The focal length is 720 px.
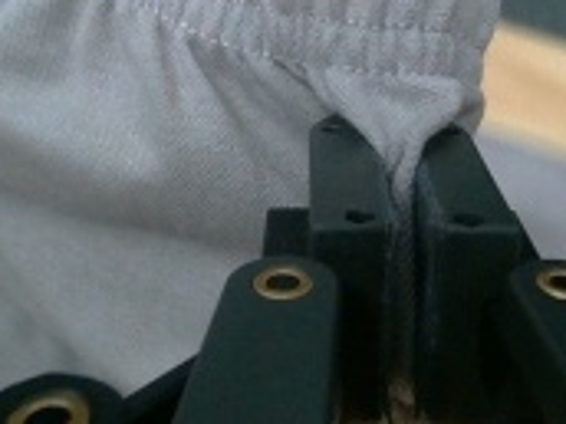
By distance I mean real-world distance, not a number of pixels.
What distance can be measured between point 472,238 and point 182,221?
0.050 meters

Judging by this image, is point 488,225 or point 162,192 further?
point 162,192

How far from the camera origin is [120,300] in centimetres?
12.2

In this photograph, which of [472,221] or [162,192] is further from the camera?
[162,192]

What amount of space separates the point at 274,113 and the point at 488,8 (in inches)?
1.45

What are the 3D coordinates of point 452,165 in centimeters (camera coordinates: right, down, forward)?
(2.1, -0.6, 8.8)

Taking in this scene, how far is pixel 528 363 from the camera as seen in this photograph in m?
0.067

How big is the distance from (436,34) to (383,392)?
50 mm

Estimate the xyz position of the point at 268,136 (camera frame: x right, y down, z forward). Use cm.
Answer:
(-0.2, -1.1, 10.5)

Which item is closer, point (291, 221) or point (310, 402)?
point (310, 402)

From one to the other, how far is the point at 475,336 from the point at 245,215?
0.137 ft

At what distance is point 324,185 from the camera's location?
0.084 meters

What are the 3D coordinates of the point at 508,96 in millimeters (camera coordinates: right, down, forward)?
(108, -55, 335)

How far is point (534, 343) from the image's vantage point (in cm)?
6.6

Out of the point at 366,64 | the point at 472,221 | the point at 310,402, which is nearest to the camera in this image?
the point at 310,402

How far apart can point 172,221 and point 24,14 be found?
4.1 cm

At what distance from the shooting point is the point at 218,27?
0.107 meters

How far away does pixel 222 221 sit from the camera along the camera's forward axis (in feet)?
0.358

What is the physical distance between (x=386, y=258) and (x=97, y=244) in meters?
0.061

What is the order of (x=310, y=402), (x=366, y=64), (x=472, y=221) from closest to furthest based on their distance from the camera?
(x=310, y=402) < (x=472, y=221) < (x=366, y=64)

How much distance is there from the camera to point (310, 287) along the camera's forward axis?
7.1 cm

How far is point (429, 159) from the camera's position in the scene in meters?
0.090

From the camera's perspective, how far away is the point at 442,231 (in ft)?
0.248
